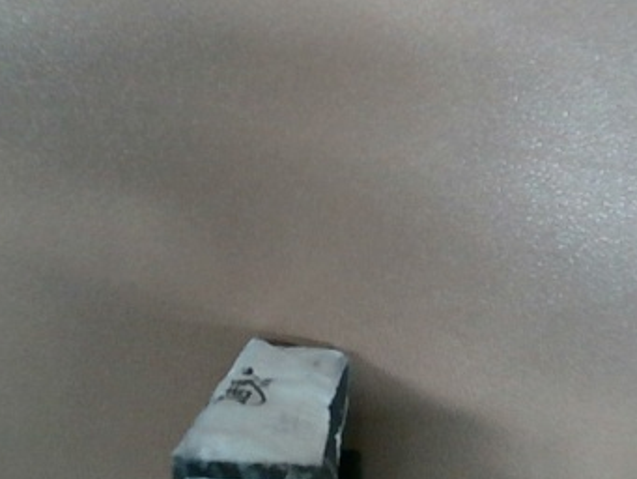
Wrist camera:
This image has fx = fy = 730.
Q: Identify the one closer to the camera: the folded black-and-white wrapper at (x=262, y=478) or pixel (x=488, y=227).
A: the folded black-and-white wrapper at (x=262, y=478)
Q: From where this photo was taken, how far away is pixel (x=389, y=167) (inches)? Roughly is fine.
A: 6 in
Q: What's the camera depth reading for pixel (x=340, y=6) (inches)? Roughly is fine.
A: 6 in
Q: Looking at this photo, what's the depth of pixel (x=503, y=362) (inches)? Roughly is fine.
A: 6 in
